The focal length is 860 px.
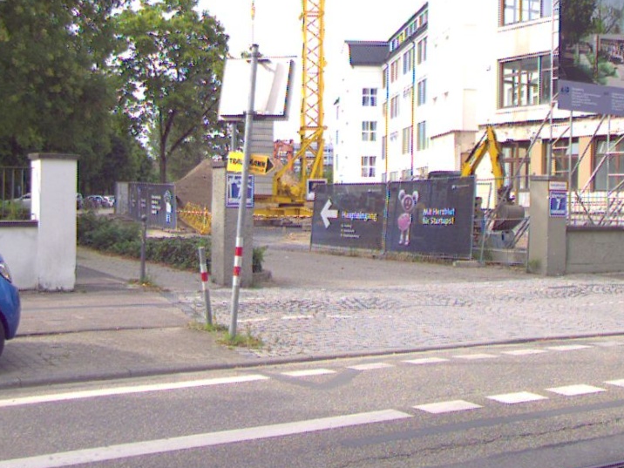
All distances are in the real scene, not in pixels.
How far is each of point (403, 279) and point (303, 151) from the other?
90.9 feet

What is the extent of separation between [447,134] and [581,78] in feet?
134

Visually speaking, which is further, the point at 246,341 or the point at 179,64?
the point at 179,64

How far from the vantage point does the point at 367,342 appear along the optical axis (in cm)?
949

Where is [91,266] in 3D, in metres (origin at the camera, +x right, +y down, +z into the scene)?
(-3.90, 0.54, 14.79)

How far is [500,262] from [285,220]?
882 inches

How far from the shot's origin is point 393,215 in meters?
22.3

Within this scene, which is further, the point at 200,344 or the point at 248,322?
the point at 248,322

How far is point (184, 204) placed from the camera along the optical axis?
4326cm

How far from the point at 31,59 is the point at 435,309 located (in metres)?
10.1

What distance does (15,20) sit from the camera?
60.7 feet

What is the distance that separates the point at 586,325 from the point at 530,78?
40634 millimetres

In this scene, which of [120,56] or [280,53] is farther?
[120,56]

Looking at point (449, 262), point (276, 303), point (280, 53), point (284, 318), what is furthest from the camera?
point (449, 262)

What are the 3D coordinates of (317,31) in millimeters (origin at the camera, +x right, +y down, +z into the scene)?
(194, -9625, 42348)

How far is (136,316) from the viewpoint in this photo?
33.0ft

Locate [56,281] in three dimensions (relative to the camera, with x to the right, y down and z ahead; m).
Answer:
(-3.73, 0.67, 12.19)

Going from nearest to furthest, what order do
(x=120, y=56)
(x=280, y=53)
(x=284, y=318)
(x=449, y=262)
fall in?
(x=280, y=53) → (x=284, y=318) → (x=449, y=262) → (x=120, y=56)

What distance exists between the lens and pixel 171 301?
37.4ft

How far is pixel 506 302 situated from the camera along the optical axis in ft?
44.0

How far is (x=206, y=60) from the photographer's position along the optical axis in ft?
133

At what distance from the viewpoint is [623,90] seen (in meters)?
20.3

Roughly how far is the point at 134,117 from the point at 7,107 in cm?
1546
